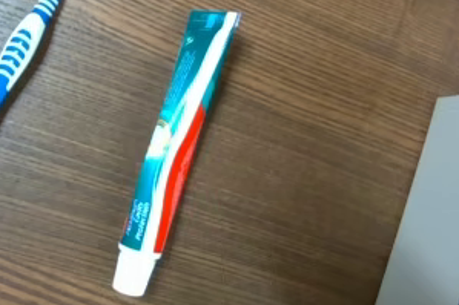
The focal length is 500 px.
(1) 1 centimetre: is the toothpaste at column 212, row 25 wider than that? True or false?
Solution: true
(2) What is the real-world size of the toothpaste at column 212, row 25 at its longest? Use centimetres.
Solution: 14.3 centimetres
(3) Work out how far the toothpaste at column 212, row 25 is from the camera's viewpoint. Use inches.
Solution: 9.6 inches
